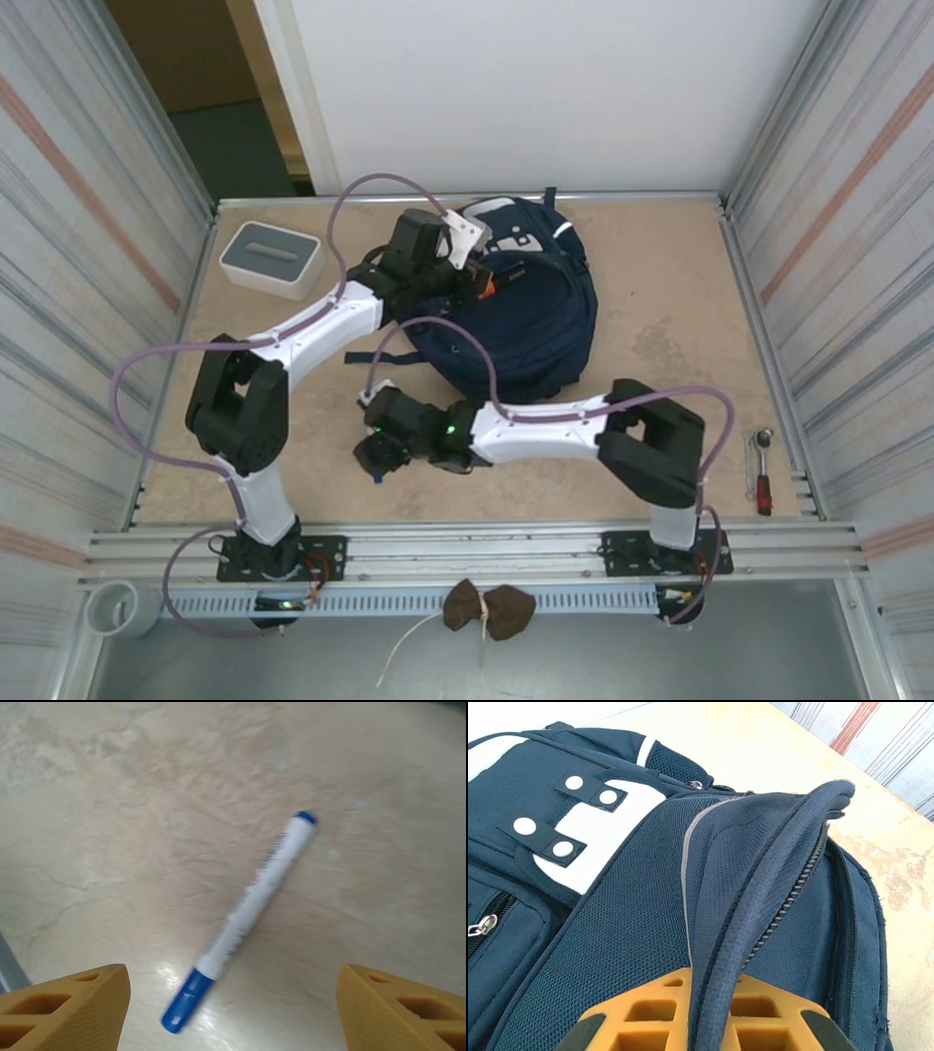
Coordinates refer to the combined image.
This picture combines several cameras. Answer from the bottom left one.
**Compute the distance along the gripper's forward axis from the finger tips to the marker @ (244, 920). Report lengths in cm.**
6

